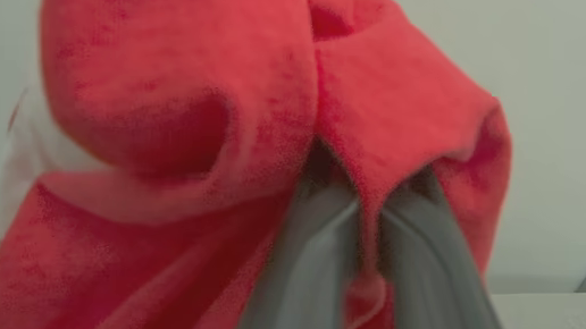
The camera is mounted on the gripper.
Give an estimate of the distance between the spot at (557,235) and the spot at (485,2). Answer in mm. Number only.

556

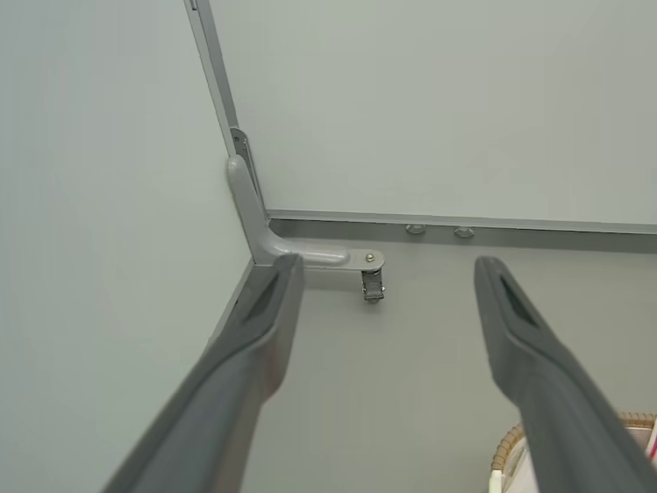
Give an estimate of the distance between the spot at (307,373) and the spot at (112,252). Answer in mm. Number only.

328

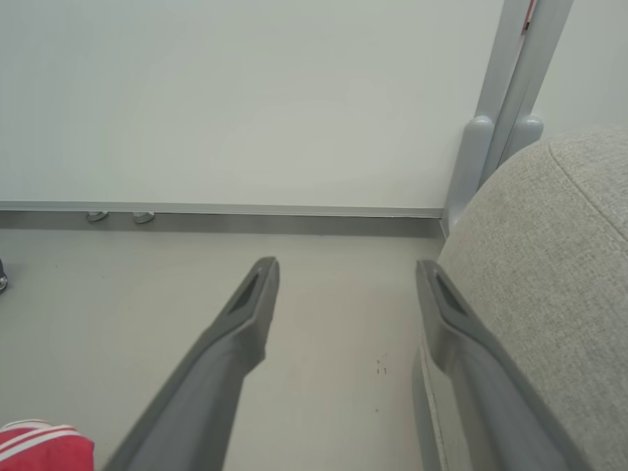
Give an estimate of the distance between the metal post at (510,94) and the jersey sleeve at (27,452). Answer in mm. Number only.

594

